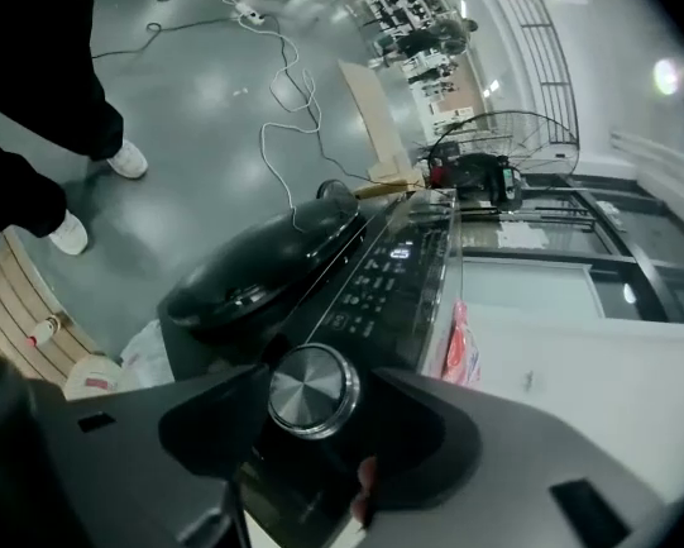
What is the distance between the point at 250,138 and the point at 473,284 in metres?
1.921

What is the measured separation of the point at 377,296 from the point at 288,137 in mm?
1183

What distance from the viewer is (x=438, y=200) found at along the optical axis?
34.8 centimetres

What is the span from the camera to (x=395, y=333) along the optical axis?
0.141 m

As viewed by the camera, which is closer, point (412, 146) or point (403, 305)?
point (403, 305)

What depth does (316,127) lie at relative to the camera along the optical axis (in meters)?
1.118

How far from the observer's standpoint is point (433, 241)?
23.4 cm

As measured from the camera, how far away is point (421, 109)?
10.683 ft

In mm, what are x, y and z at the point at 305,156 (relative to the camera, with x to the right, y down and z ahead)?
(-215, -736, 1062)

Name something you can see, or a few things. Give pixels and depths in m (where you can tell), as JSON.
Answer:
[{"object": "round door", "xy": [263, 266]}, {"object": "silver dial", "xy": [314, 390]}, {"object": "control panel", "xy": [390, 279], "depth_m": 0.190}]

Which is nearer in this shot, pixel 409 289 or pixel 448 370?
pixel 409 289

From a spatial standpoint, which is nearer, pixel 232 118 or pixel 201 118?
pixel 201 118

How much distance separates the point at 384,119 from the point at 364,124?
0.598 meters

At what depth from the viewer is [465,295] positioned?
1446 mm

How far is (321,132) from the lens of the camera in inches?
45.83

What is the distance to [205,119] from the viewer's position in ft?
1.937

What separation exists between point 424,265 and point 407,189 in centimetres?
120.2

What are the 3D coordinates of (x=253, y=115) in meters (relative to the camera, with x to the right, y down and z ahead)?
(-0.456, -0.864, 0.786)
